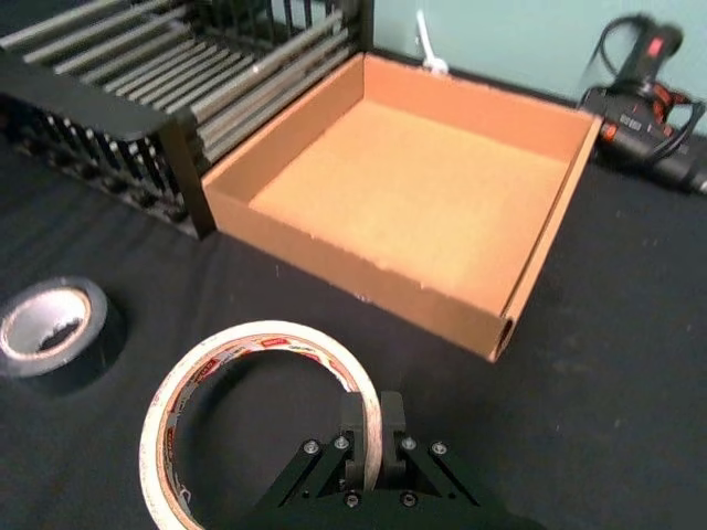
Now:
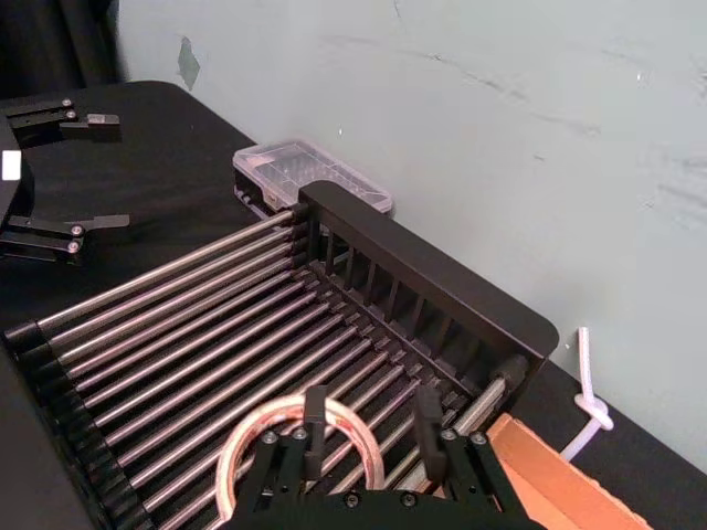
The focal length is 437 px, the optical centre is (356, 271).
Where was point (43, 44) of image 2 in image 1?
out of view
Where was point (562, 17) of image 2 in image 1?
out of view
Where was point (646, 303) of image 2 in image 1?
out of view
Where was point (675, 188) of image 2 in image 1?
out of view
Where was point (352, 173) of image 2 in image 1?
out of view
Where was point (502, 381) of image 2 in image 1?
[341, 9]
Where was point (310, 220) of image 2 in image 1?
out of view
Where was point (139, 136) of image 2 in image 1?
out of view
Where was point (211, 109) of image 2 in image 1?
out of view
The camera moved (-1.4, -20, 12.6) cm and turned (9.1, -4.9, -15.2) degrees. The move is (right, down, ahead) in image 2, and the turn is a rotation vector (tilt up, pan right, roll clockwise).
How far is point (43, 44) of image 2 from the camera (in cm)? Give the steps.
In image 1: out of view, so can't triangulate
Depth by eye ≈ 69.7 cm
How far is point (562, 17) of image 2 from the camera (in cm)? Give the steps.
In image 1: out of view, so can't triangulate
Depth by eye ≈ 25.2 cm
